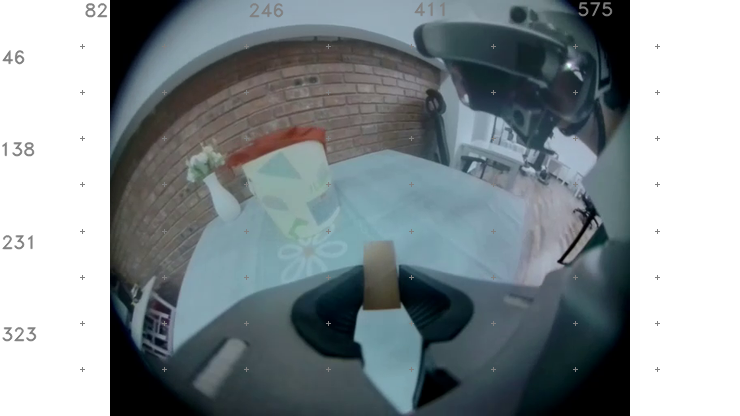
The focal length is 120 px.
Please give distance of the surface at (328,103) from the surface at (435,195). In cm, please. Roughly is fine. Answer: Roughly 65cm
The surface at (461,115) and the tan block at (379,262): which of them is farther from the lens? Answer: The surface at (461,115)
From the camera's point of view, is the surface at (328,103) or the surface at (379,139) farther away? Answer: The surface at (379,139)
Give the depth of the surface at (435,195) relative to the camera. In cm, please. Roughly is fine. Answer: Roughly 34cm
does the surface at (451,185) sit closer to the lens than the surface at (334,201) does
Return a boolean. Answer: False
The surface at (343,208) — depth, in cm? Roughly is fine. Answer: Roughly 33cm
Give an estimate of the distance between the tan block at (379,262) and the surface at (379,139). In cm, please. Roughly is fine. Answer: Roughly 81cm
